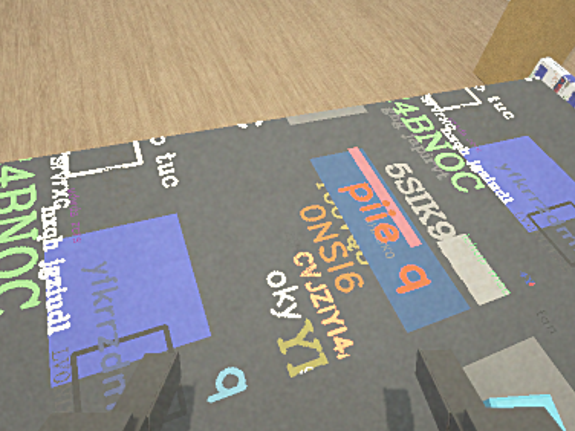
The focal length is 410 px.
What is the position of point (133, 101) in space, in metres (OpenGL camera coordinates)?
(-0.605, 0.449, -1.646)

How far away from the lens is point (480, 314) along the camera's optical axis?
20.6 cm

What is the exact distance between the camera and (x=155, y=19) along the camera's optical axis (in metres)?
2.036

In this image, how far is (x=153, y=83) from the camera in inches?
68.10

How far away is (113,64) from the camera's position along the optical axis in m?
1.777

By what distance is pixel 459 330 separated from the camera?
199 mm

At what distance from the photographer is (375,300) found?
20.4cm

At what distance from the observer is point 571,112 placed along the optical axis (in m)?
0.325

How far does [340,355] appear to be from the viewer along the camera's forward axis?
0.610ft

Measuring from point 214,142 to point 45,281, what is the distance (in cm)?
12.1

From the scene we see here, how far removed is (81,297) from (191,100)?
1.609 m

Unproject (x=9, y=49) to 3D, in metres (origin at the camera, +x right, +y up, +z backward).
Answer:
(-1.163, 0.695, -1.764)

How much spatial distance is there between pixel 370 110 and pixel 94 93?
5.353 ft

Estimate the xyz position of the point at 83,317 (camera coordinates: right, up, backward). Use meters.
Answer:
(-0.090, -0.045, -0.185)

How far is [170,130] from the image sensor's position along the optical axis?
61.70 inches

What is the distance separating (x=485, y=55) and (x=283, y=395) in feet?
7.194
